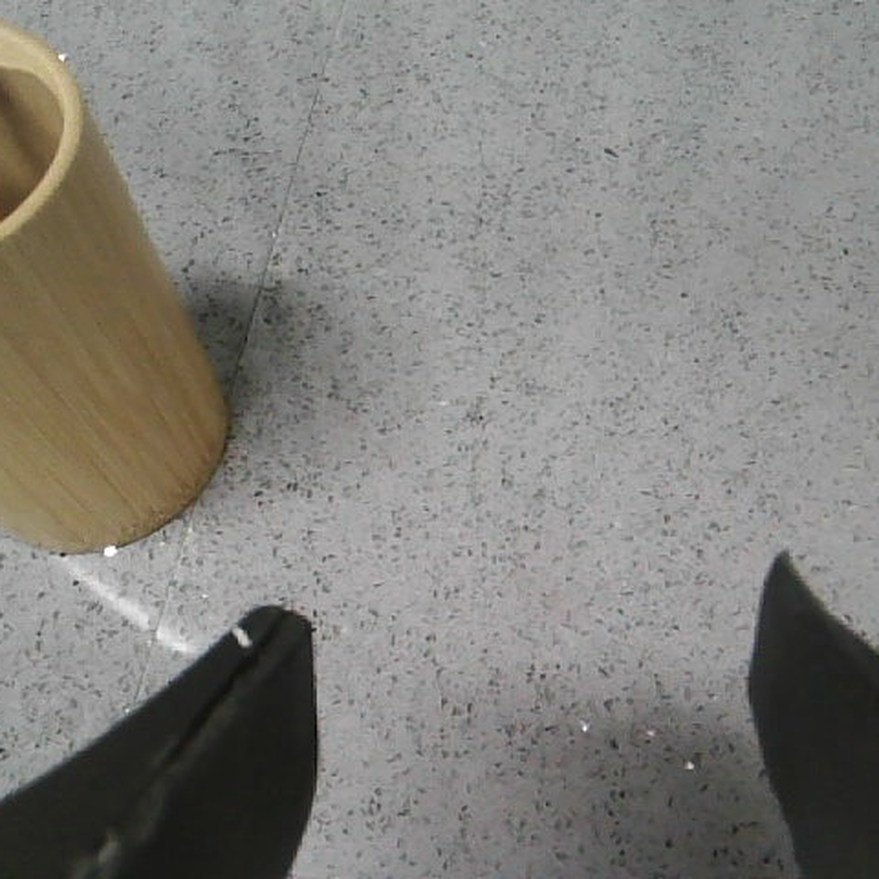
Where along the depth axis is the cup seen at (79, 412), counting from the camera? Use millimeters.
Depth: 221 millimeters.

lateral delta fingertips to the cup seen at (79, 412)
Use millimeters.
109 millimeters to the left.

